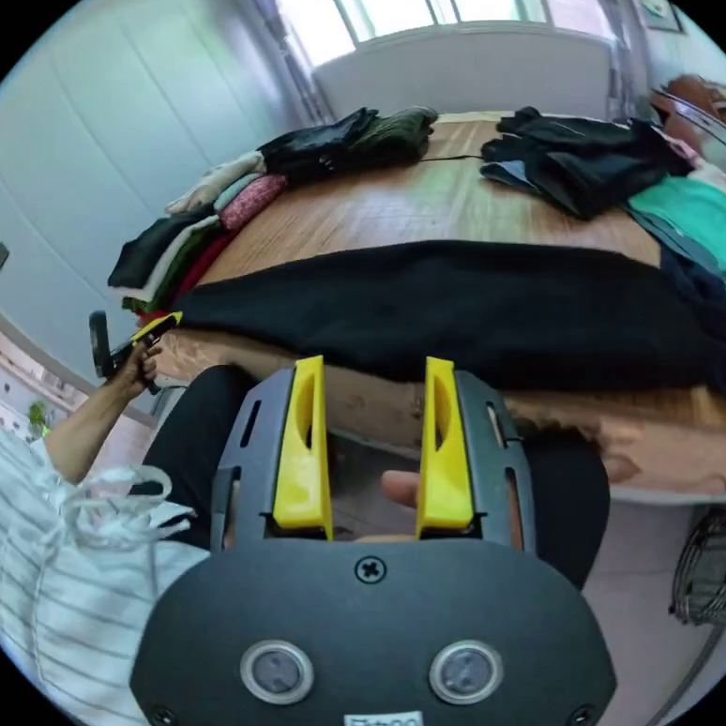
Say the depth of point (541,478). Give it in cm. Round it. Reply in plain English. Point (541,478) appears at a camera distance of 23 centimetres.
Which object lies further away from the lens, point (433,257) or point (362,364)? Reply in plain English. Of point (433,257) and point (362,364), the more remote from the camera is point (433,257).
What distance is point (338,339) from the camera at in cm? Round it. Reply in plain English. Point (338,339) lies at roughly 40 centimetres from the camera.
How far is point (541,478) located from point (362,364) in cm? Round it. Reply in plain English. The straight-line distance between point (541,478) and point (362,364) is 27 centimetres.
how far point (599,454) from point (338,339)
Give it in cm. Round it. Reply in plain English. In the real scene, point (599,454) and point (338,339) are separated by 44 centimetres, point to point.
